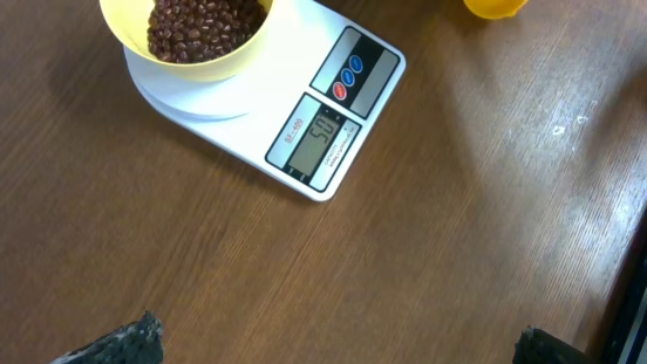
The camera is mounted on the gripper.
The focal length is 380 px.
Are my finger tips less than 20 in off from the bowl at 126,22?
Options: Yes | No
Yes
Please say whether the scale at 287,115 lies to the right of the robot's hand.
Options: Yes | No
No
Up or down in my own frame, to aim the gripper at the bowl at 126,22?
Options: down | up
up
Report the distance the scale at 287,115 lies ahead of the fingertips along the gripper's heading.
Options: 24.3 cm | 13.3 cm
24.3 cm
